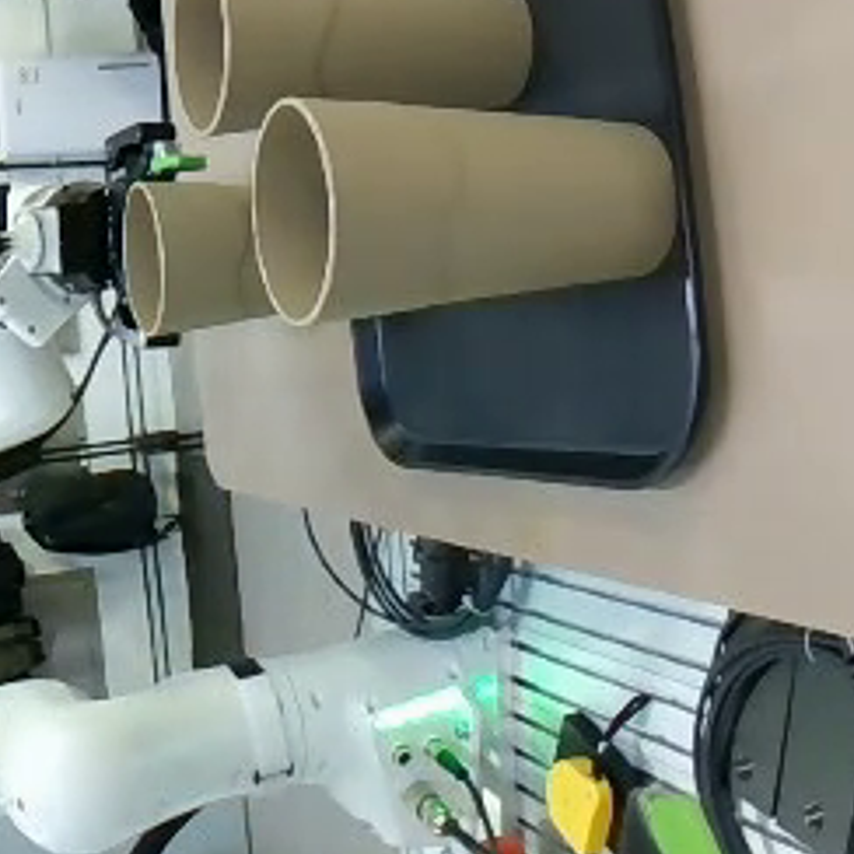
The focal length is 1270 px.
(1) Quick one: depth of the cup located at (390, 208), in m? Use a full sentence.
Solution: The distance from the camera to the cup located at (390, 208) is 0.436 metres.
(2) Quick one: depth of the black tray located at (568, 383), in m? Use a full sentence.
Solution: The distance from the camera to the black tray located at (568, 383) is 0.585 metres.
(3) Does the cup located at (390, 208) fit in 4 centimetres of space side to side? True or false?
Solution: False.
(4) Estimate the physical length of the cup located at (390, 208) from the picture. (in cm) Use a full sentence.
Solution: The physical length of the cup located at (390, 208) comes to roughly 17.0 centimetres.
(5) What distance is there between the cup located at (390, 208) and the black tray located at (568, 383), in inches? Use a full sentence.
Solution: The direct distance between the cup located at (390, 208) and the black tray located at (568, 383) works out to 7.4 inches.
